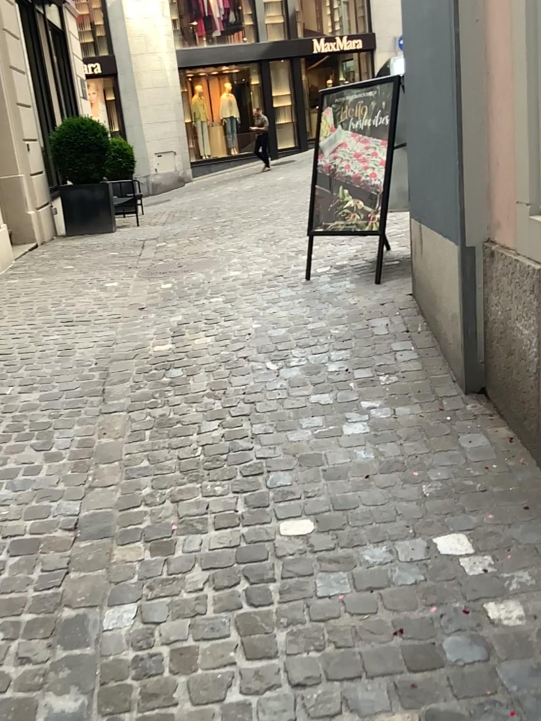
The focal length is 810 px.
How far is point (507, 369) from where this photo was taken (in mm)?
2908

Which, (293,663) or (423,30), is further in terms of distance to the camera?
(423,30)

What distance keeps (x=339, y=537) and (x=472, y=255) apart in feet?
4.30

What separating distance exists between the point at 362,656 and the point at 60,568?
101 centimetres

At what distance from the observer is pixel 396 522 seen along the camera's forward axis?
2544mm

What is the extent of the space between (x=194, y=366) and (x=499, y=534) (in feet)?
6.37

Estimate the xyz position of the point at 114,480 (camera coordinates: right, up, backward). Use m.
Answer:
(-0.58, -0.45, -2.99)

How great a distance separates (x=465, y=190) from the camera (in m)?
3.17

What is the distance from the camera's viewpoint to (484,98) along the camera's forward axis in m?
2.95

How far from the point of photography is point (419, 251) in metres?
3.97

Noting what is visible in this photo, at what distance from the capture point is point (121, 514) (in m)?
2.76

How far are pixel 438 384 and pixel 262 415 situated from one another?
2.45 ft

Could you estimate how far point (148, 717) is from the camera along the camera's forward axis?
1904 millimetres

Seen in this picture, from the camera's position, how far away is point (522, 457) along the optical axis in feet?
9.23

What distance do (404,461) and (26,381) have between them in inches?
80.0

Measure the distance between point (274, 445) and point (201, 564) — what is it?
2.49 ft

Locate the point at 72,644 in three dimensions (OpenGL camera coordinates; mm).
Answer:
(-537, -769, -2163)

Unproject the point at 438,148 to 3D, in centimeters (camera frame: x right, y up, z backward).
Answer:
(70, 89, -345)

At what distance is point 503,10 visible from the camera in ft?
8.91
